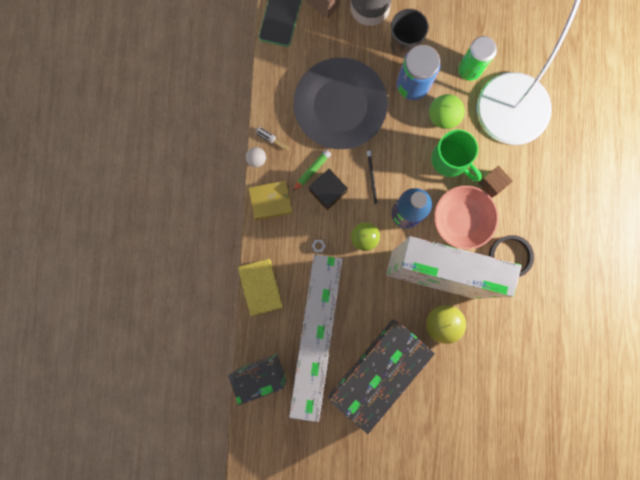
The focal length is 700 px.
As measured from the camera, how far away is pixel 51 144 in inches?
91.71

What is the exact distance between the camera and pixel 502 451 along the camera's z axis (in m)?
1.46

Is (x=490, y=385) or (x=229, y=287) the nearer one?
(x=490, y=385)

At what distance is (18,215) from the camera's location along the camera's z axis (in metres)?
2.31

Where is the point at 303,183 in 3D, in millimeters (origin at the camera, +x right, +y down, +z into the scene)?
(-36, -122, 1504)

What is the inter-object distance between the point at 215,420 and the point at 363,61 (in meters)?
1.28

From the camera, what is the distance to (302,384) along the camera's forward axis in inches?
50.62

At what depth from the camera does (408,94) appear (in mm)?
1499

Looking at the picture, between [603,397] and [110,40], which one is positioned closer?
[603,397]

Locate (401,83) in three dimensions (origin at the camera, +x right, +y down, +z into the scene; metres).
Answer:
(0.173, -0.332, 1.478)

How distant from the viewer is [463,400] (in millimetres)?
1473

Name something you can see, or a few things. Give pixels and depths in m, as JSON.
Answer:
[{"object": "cup", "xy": [407, 31], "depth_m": 1.530}, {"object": "jar", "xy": [418, 72], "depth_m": 1.387}]

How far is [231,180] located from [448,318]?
3.664 feet

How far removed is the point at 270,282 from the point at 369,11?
611 mm

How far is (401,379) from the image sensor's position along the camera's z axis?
1382 mm

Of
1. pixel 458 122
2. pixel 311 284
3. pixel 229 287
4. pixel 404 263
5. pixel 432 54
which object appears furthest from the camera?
pixel 229 287

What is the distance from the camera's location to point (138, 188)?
2315mm

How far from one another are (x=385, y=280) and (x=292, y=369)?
0.900ft
